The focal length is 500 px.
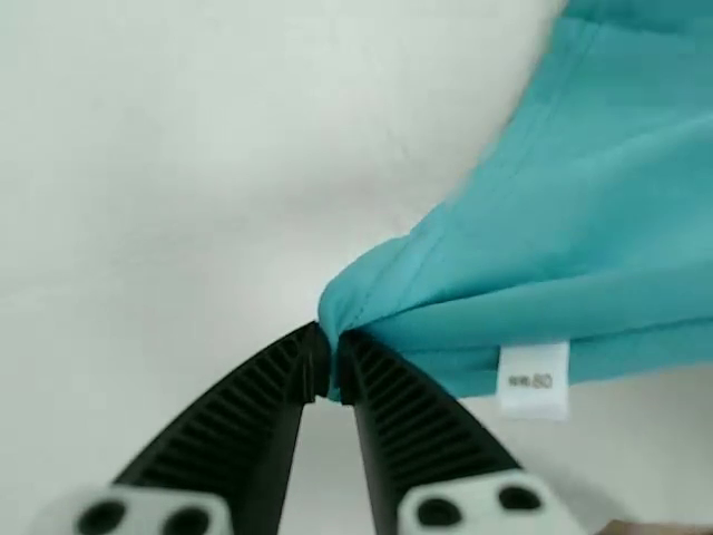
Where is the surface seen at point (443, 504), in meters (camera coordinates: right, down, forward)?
(0.013, 0.035, 0.075)

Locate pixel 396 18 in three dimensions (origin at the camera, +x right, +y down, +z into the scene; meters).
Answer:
(0.023, -0.141, 0.286)

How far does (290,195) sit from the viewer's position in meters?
0.31

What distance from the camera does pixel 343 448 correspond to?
315 millimetres

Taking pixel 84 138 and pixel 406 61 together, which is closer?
pixel 406 61

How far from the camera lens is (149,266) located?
348 millimetres

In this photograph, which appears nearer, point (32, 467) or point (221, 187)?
point (221, 187)

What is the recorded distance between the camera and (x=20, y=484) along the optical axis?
0.40 meters

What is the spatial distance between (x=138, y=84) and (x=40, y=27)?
98 mm

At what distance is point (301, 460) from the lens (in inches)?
12.72

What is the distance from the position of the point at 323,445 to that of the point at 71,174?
260mm

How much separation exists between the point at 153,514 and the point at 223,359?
10.75 inches

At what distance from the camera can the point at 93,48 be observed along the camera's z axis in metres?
0.35

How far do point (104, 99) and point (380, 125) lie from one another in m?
0.20

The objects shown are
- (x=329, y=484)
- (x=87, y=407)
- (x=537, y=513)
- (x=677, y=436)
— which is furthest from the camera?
(x=87, y=407)

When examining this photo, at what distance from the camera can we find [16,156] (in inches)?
14.86

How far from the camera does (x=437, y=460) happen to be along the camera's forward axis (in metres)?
0.09

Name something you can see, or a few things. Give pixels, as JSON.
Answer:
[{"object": "little white tag", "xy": [533, 381]}]
